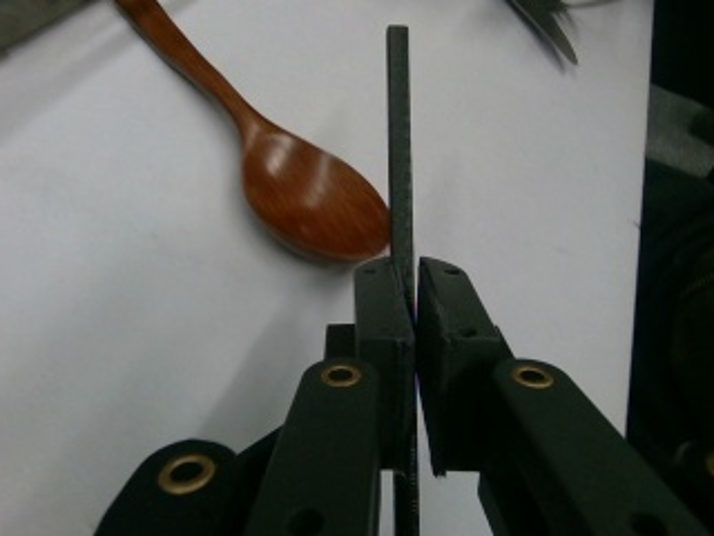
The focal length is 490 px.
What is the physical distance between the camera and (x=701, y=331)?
239 mm

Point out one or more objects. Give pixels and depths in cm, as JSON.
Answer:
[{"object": "wooden spoon", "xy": [309, 199], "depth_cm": 16.6}]

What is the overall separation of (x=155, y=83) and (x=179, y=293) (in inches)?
3.96

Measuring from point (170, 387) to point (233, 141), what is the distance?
9.9 centimetres

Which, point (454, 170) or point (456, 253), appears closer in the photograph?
point (456, 253)

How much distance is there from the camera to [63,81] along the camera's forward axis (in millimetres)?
191

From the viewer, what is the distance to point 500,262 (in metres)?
0.18

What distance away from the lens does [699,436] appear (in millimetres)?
234

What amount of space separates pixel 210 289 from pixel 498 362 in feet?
0.35

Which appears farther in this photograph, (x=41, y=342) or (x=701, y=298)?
(x=701, y=298)

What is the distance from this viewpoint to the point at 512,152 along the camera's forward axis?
21.9cm

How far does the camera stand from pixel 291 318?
0.15 m

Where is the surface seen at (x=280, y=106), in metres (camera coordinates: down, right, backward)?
(-0.069, -0.033, -0.207)

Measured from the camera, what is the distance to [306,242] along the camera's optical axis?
157 mm

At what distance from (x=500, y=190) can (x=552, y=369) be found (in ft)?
0.47

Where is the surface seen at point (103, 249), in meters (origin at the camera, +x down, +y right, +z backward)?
(-0.006, -0.081, -0.156)

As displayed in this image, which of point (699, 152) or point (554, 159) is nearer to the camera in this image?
point (554, 159)

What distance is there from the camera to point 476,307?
0.09 meters
